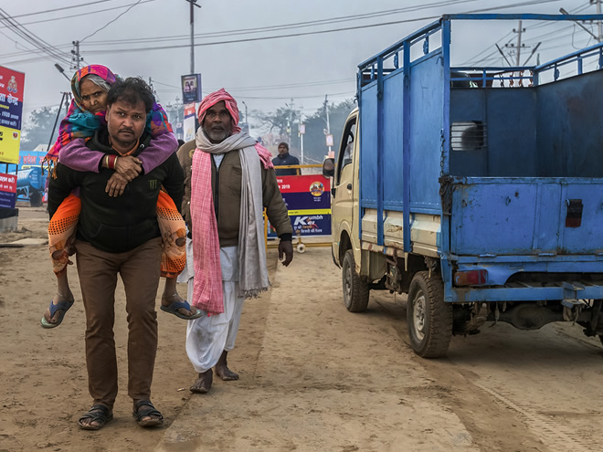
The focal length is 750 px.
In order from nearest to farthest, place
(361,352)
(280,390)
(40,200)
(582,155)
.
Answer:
(280,390), (361,352), (582,155), (40,200)

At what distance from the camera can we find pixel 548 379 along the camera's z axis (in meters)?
5.21

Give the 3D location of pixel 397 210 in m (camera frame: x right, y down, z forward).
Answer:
(0.81, -0.13, 6.41)

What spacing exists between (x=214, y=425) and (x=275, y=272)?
775 centimetres

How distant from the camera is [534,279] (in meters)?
5.64

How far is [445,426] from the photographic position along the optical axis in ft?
13.1

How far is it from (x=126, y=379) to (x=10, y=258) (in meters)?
7.40

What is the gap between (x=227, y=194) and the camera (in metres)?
4.75

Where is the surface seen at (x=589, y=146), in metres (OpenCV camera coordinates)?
(2.64, -0.73, 7.11)

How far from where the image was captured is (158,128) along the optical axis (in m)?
3.88

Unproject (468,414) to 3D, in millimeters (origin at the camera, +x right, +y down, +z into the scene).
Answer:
(934, 1059, 4252)

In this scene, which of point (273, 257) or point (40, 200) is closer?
point (273, 257)

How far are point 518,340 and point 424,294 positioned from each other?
4.81 feet

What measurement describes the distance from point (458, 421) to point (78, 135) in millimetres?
2513

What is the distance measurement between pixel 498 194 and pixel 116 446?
3209mm

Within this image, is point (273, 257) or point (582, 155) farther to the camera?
point (273, 257)

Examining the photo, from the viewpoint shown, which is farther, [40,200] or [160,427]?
[40,200]

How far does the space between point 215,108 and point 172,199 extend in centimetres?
93

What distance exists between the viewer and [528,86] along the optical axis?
8.43 meters

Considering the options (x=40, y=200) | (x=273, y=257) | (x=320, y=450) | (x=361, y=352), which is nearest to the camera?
(x=320, y=450)

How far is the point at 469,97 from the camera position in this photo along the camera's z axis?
8.27 meters

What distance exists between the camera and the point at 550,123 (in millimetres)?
8015

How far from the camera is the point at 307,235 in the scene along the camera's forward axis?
48.1 ft
